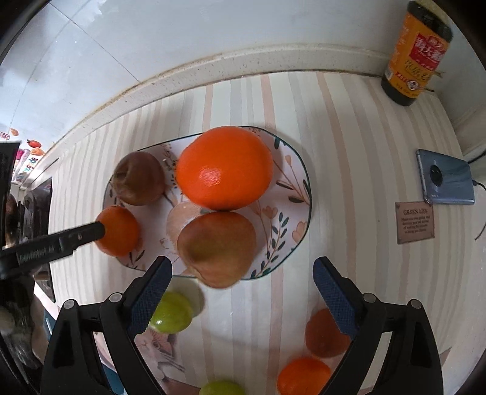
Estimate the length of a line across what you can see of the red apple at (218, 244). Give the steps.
Actual size ~ 5.9 cm
Endpoints: (193, 220), (246, 272)
Size in pixels = sqrt((246 - 193)**2 + (272 - 220)**2) = 74 px
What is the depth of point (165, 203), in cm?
22.1
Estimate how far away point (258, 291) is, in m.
0.188
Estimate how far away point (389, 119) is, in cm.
17.6
